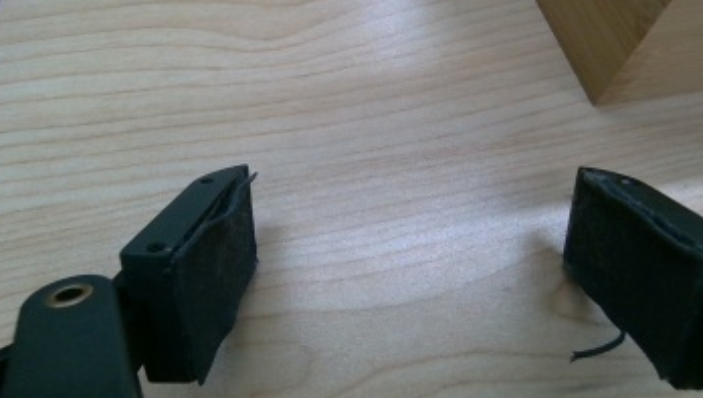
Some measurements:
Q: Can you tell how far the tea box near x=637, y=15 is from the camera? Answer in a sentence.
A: I'd say 10 cm.
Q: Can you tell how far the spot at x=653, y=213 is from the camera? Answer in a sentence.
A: I'd say 7 cm.
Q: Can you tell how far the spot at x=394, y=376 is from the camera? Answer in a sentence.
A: I'd say 10 cm.
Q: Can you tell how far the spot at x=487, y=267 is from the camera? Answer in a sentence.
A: I'd say 10 cm.
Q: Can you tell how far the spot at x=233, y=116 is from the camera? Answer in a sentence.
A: I'd say 13 cm.
